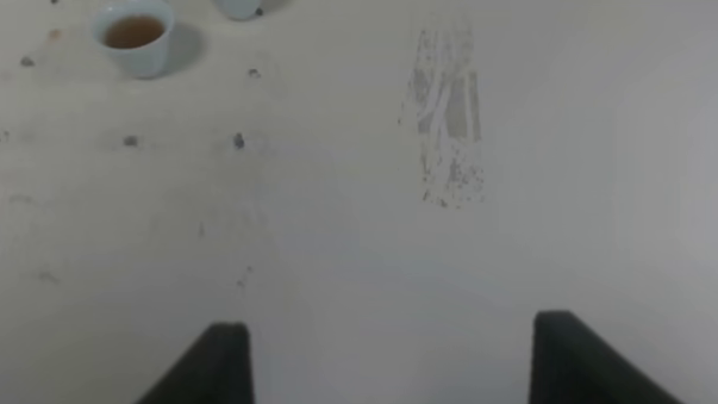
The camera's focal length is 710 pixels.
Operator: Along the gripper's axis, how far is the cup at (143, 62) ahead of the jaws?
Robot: The cup at (143, 62) is 0.380 m ahead.
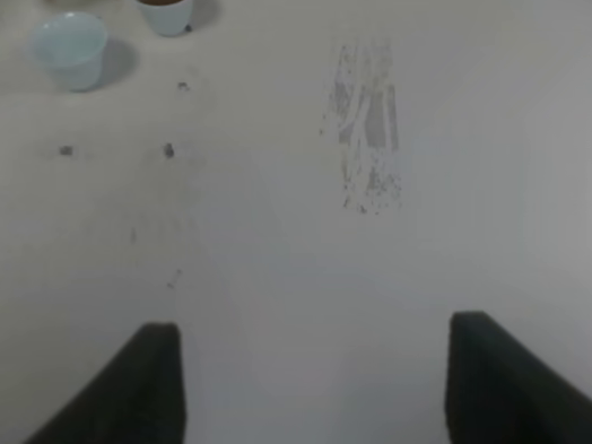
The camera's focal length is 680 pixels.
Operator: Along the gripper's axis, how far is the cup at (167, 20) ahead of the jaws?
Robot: The cup at (167, 20) is 0.436 m ahead.
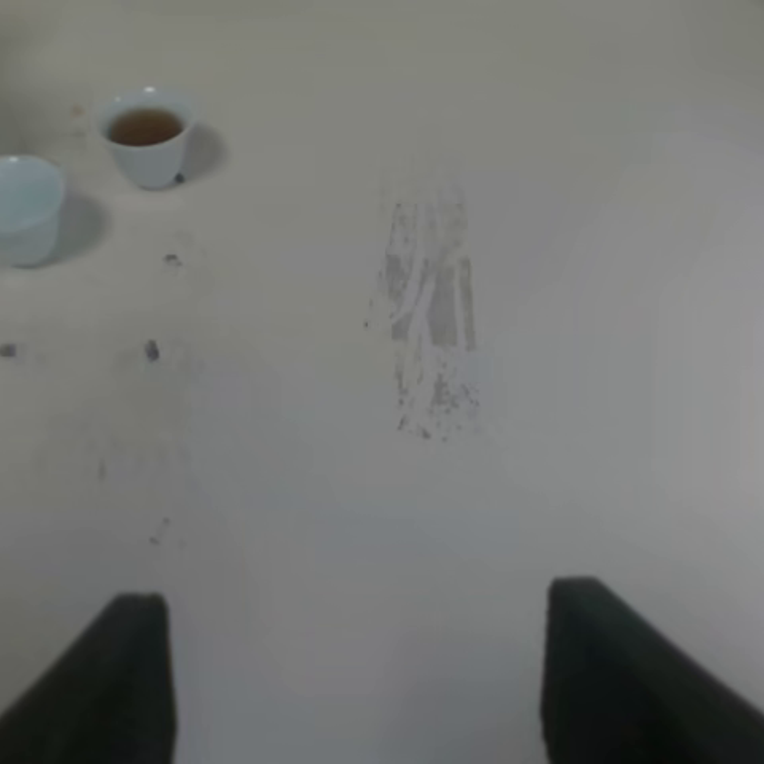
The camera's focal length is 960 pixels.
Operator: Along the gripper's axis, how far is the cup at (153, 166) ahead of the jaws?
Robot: The cup at (153, 166) is 0.436 m ahead.
